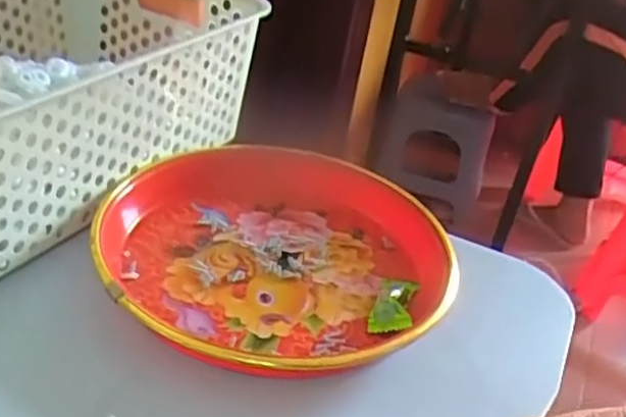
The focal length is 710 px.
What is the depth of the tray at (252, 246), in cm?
43.8
